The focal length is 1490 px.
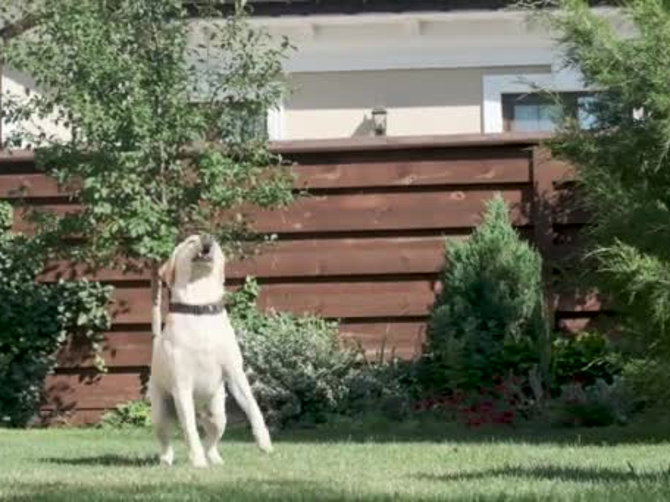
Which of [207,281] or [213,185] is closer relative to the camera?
[207,281]

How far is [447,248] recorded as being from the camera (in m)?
12.4

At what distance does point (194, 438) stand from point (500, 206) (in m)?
5.17

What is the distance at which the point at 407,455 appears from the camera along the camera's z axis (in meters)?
8.41

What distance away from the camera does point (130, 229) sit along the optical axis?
1112 centimetres

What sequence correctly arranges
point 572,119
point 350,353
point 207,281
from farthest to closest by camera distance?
point 350,353
point 572,119
point 207,281

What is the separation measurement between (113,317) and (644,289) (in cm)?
512

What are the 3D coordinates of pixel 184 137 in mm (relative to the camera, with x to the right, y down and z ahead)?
(-1158, -876, 11448)

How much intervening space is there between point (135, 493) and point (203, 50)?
24.5 feet

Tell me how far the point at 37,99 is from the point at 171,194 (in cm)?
131

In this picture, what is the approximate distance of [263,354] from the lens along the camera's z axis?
11.8 metres

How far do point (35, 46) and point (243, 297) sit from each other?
278 cm

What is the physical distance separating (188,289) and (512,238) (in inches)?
185

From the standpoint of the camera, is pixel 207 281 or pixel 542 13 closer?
pixel 207 281

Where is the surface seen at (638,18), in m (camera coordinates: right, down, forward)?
(1.94, -1.49, 9.59)

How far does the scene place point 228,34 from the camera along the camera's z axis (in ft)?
39.5

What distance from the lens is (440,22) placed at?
52.5ft

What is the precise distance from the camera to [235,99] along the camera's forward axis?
1187 cm

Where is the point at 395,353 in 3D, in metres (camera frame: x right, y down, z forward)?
(0.52, 0.86, 12.64)

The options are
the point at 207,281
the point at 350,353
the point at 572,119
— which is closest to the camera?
the point at 207,281

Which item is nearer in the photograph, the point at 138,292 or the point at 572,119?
the point at 572,119

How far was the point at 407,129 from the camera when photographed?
1609 cm

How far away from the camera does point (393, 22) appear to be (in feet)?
52.0
